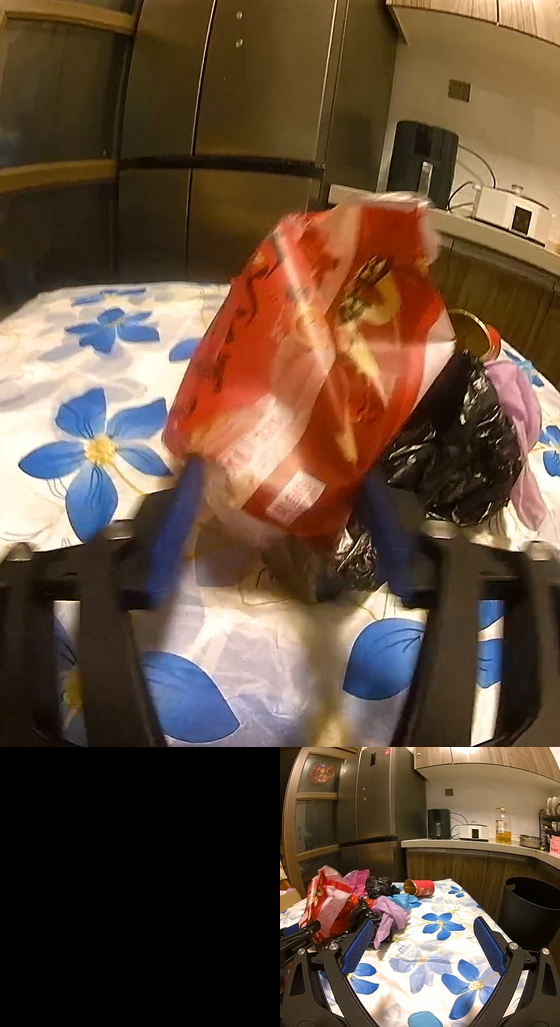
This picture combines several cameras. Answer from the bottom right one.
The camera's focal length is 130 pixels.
Question: Tell me if the red can seen at (421, 888) would slide into a 8.2 centimetres opening without touching the sides. Return a boolean.
Answer: true

Question: What's the biggest dimension of the red can seen at (421, 888)? Roughly is fine. Say it as you would aloud.
Answer: eleven centimetres

Question: What's farther from the viewpoint: the flowered tablecloth seen at (447, 953) or the purple glove seen at (391, 915)?
Answer: the purple glove

